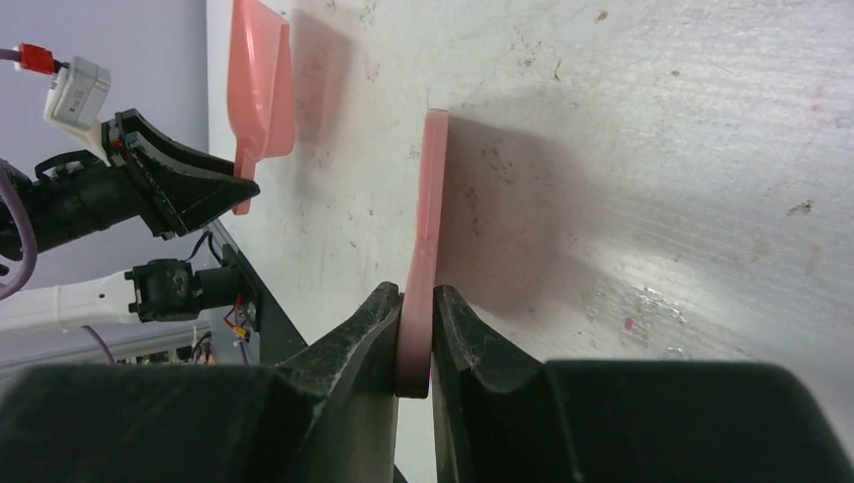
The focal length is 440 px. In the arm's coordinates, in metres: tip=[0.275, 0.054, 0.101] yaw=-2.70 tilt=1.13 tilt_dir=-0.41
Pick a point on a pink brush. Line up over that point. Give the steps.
Pink brush: pixel (416, 312)
Going straight down, the gripper lands at: (578, 266)
Gap right in the picture ≈ 0.024 m, after correcting for the viewing angle (in raw pixels, the point is left of the landing spot)
Gap up in the picture ≈ 0.002 m
Picture right, in the arm's axes = (cos(yaw), sin(yaw)) = (cos(-2.70), sin(-2.70)) = (-0.904, -0.427)
Picture up, in the arm's axes = (-sin(yaw), cos(yaw)) = (0.427, -0.904)
Move = gap right * picture right + gap up * picture up = 0.024 * (-0.904, -0.427) + 0.002 * (0.427, -0.904) = (-0.021, -0.012) m
Target = tip + move = (0.275, 0.054) + (-0.021, -0.012) = (0.254, 0.042) m
Length of the move = sqrt((-0.021)^2 + (-0.012)^2) = 0.024 m
Already lined up (within 0.02 m)? 0.024 >= 0.02, so no
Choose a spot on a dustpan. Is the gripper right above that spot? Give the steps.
Dustpan: pixel (259, 52)
Going straight down, the gripper lands at: (578, 266)
Gap right in the picture ≈ -0.278 m
Gap up in the picture ≈ 0.151 m
Picture right, in the arm's axes = (cos(yaw), sin(yaw)) = (cos(-2.70), sin(-2.70)) = (-0.904, -0.427)
Picture up, in the arm's axes = (-sin(yaw), cos(yaw)) = (0.427, -0.904)
Move = gap right * picture right + gap up * picture up = -0.278 * (-0.904, -0.427) + 0.151 * (0.427, -0.904) = (0.316, -0.018) m
Target = tip + move = (0.275, 0.054) + (0.316, -0.018) = (0.591, 0.036) m
Length of the move = sqrt(0.316^2 + (-0.018)^2) = 0.317 m
Lined up (within 0.02 m)? 0.317 >= 0.02, so no
